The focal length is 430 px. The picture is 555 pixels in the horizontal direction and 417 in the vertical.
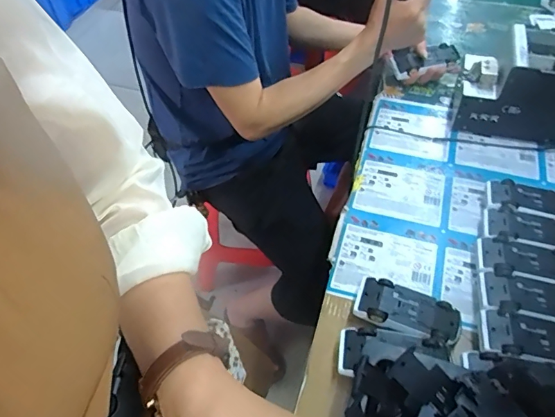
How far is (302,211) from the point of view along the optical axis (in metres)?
0.934

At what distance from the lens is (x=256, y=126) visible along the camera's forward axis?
2.457ft

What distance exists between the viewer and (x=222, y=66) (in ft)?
2.247

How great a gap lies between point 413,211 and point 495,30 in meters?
0.546

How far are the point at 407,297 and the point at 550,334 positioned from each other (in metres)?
0.163

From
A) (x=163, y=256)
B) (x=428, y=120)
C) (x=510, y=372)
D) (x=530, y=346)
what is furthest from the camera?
(x=428, y=120)

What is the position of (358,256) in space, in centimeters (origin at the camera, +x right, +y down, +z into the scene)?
(11.6, 6.8, 61.7)

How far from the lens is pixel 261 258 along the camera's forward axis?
125.9cm

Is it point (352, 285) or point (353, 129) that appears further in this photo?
point (353, 129)

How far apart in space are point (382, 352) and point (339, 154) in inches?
32.22

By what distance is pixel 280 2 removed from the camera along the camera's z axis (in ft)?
2.886

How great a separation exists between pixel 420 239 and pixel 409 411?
279mm

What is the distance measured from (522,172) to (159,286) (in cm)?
62.9

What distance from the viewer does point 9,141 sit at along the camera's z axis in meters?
0.179

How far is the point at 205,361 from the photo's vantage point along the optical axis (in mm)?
252

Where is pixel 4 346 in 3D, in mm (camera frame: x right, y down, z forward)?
(-96, 49, 158)

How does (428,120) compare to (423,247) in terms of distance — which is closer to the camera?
(423,247)

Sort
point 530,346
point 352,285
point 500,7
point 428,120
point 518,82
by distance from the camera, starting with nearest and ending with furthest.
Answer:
point 530,346
point 352,285
point 518,82
point 428,120
point 500,7

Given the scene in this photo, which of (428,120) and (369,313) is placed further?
(428,120)

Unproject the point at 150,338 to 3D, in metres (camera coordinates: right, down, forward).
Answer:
(-0.076, 0.078, 0.265)

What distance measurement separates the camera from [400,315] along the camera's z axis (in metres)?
0.524

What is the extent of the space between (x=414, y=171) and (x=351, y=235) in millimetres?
171

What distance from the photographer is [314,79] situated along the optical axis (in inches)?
28.51
